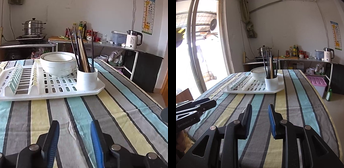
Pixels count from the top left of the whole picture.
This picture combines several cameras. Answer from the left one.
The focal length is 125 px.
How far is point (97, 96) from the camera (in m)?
0.39
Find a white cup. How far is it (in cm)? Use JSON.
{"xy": [87, 78], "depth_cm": 37.7}
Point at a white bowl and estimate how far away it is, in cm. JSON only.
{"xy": [59, 63], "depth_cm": 41.7}
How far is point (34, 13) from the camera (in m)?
1.45
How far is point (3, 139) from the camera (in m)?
0.21
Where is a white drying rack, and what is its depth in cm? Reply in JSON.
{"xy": [28, 92], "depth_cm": 36.0}
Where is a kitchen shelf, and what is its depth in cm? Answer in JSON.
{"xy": [96, 44], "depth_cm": 136.2}
